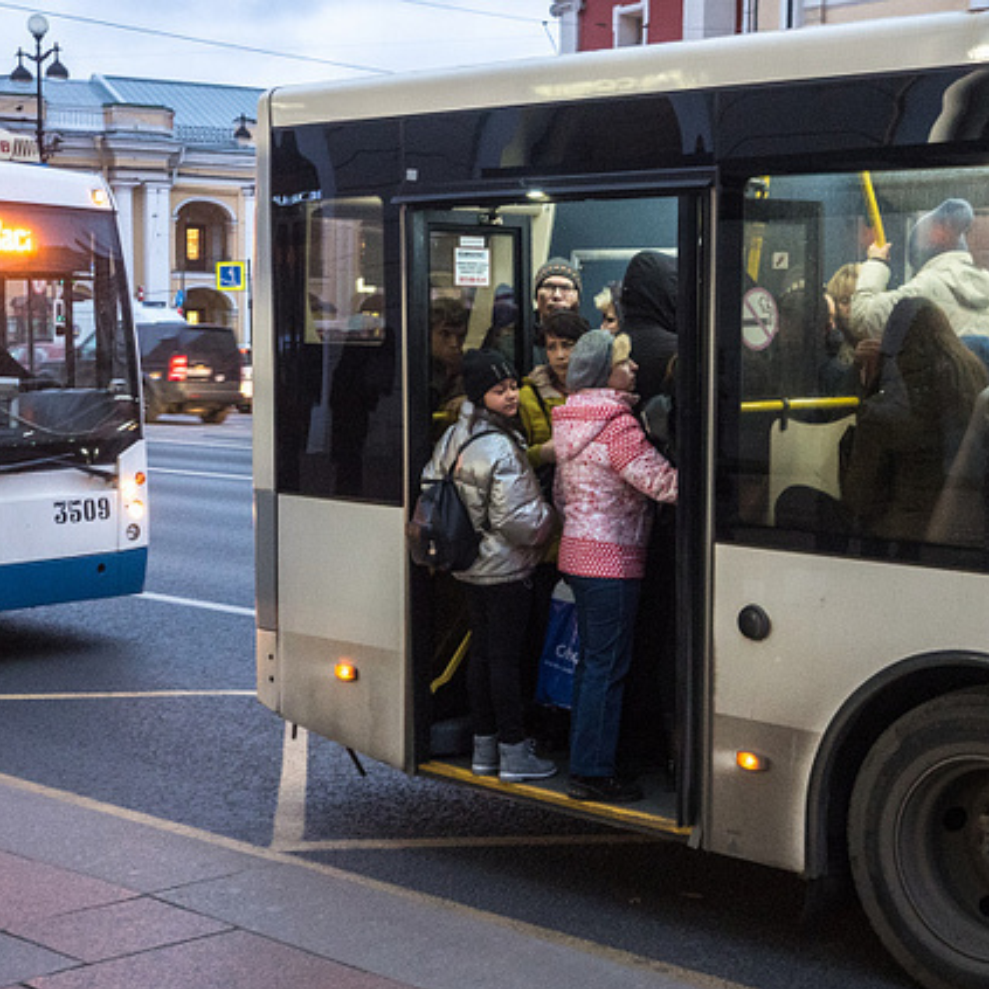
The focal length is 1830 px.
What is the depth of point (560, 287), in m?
6.430
